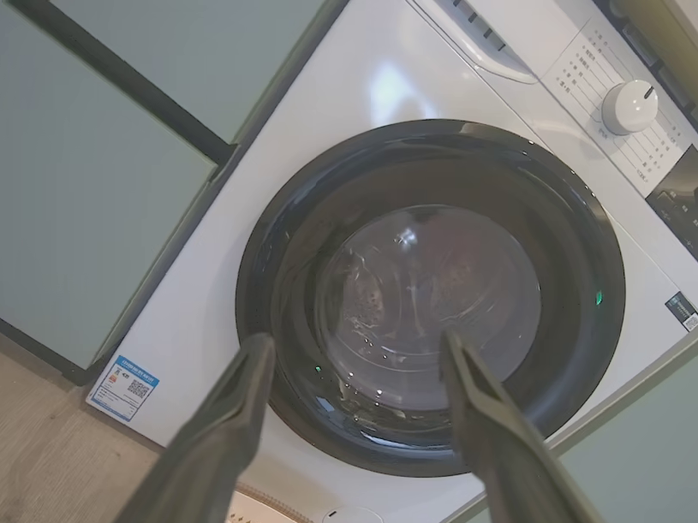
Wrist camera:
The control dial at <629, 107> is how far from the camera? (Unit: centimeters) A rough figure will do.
44

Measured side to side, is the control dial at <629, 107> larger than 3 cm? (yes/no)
yes

